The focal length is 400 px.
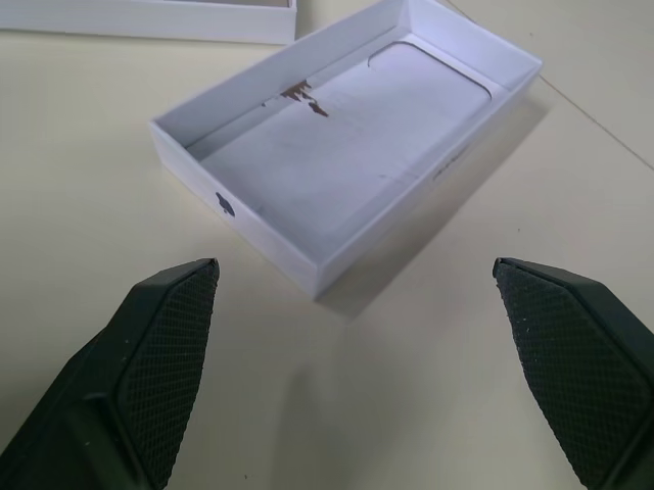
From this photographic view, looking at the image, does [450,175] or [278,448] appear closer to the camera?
[278,448]

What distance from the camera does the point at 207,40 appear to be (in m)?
0.24

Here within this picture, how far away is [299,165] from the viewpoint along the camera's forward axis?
0.20 m

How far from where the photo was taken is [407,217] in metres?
0.20

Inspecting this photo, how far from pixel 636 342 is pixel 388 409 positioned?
97mm

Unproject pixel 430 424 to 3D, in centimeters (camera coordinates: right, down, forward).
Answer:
(3.8, 6.4, 14.2)

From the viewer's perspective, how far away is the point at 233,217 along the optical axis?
168mm

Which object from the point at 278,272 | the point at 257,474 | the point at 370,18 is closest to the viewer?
the point at 257,474

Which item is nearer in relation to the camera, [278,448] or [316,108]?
[278,448]

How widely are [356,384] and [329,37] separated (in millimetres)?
185

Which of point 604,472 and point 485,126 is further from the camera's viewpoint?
point 485,126

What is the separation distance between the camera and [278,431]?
13.5 cm

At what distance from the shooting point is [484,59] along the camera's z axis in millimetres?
256

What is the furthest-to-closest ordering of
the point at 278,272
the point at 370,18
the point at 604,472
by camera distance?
the point at 370,18 → the point at 278,272 → the point at 604,472

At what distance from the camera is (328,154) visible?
0.698 ft

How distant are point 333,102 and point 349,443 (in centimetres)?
17.9

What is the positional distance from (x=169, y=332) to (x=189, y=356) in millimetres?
12

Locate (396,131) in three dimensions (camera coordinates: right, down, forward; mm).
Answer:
(43, -65, 231)

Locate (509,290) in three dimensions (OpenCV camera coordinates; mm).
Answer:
(45, 11, 97)

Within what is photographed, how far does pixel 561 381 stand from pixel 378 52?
24.2 centimetres

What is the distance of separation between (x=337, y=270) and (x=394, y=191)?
0.212 feet

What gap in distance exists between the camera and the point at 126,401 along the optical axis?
5.7 centimetres

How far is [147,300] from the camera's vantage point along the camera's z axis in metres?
0.07
